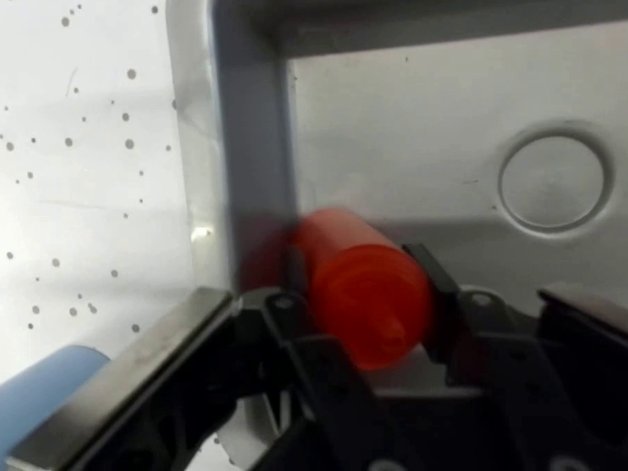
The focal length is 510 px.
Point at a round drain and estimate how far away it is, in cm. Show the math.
Position in the image: (554, 170)
Edge pixels: (552, 135), (552, 230)
Size in pixels = 230 - 135 = 95 px
Real size ~ 3.6 cm
Distance = focal length * real size / size in pixels = 510 * 3.6 / 95 = 19.3 cm
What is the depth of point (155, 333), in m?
0.112
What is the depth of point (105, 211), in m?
0.169
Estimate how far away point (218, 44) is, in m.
0.156
